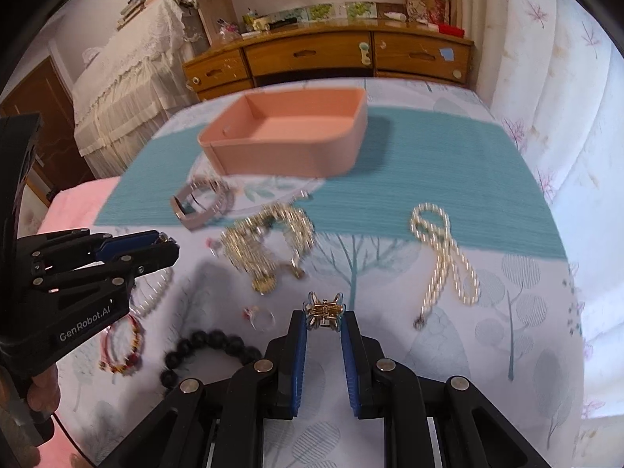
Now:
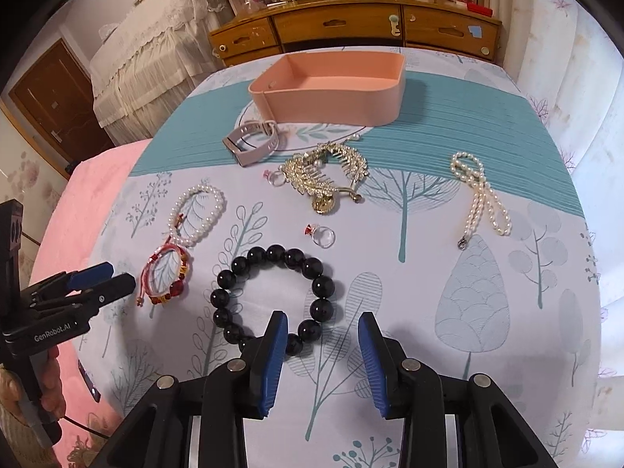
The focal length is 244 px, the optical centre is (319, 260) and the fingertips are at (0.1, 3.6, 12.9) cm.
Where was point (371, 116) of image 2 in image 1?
[323, 168]
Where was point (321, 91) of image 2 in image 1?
[267, 144]
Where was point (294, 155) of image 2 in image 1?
[236, 221]
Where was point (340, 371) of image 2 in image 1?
[285, 457]
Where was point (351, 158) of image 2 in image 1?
[296, 223]
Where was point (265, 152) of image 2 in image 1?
[209, 215]
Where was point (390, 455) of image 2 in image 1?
out of view
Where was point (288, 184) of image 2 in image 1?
[227, 258]
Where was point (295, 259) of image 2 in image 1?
[234, 346]
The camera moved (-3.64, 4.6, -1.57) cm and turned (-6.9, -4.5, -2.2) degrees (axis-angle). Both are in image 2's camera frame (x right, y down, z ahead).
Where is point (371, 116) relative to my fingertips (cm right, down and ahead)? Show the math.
Same point in image 1: (323, 168)
Lens distortion: too large to triangulate
Depth by eye ≈ 25.2 cm
Right of the camera ≈ 6.2 cm
Down from the camera ≈ -17.3 cm
From the fingertips = (right, down, depth) - fingertips = (6.2, -17.3, 25.2) - (0.1, 3.6, 12.9) = (6.1, -20.9, 12.3) cm
If I closed now, would that point be between the fingertips? no
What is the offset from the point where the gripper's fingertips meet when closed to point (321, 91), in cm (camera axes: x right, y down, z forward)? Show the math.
Same point in image 1: (267, 144)
Lens distortion: too large to triangulate
Depth by eye ≈ 23.9 cm
Right of the camera ≈ 0.2 cm
Down from the camera ≈ -20.0 cm
From the fingertips = (right, down, depth) - fingertips = (0.2, -20.0, 23.9) - (0.1, 3.6, 12.9) = (0.1, -23.6, 11.0) cm
If I closed now, would that point be between the fingertips? no
